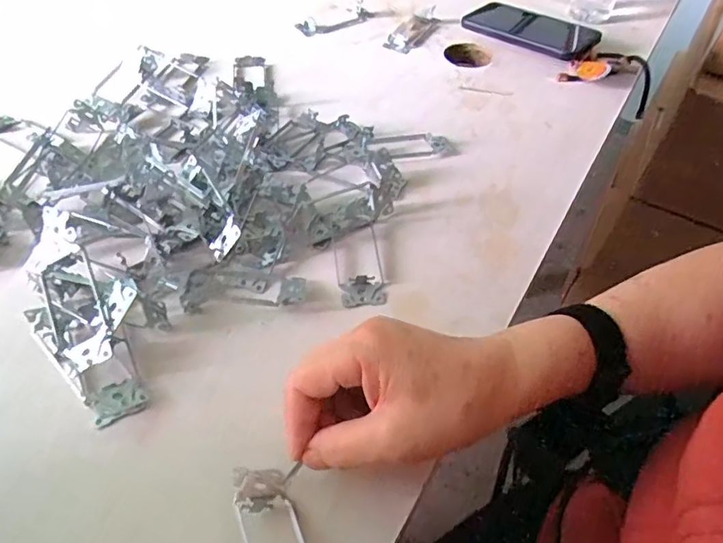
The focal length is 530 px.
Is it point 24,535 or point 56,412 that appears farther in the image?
point 56,412

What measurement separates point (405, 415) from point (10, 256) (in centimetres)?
35.7

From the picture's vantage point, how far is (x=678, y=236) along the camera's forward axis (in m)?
0.969

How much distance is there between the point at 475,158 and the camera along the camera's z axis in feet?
1.729

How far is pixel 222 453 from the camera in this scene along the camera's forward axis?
33.3cm

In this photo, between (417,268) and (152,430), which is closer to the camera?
(152,430)

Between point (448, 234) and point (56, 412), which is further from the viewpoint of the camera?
point (448, 234)

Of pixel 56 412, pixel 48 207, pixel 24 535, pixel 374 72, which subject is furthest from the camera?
pixel 374 72

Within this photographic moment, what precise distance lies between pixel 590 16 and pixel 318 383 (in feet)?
2.192

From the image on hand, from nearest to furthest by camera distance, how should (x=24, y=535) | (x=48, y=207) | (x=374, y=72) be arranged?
(x=24, y=535), (x=48, y=207), (x=374, y=72)

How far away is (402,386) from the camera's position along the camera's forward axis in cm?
27.2

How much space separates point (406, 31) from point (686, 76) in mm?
652

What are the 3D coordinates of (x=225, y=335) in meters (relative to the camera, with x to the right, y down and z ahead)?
(-0.100, 0.047, 0.389)

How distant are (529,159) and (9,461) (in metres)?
0.495

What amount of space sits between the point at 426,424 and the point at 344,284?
6.63 inches

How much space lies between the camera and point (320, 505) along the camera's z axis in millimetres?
311

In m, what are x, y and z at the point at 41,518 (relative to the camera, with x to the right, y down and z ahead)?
(-0.188, 0.145, 0.310)

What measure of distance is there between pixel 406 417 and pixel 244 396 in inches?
5.39

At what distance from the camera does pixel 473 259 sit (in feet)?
1.455

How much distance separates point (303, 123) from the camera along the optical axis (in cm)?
54.6

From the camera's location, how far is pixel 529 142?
54.7 centimetres

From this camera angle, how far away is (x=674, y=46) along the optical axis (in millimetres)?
1258

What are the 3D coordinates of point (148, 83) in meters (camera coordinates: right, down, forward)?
(-0.227, -0.201, 0.562)
